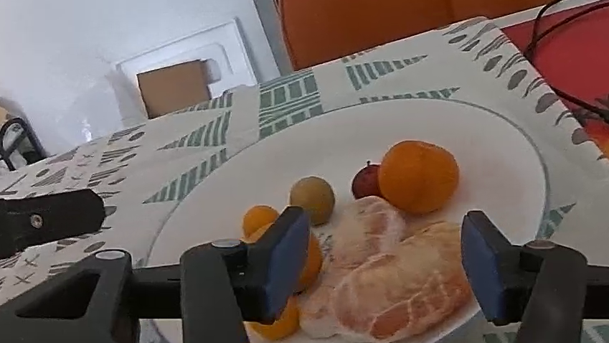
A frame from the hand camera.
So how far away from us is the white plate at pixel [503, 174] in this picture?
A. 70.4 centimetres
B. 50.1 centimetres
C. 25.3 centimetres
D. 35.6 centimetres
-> C.
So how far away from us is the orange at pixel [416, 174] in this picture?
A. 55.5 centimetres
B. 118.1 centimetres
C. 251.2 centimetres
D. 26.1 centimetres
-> D.
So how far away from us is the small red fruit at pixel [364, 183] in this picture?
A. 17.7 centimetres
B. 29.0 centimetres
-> B.
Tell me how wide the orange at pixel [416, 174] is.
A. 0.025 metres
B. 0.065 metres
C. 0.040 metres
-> C.
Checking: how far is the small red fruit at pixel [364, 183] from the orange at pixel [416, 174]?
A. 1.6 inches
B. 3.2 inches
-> A.
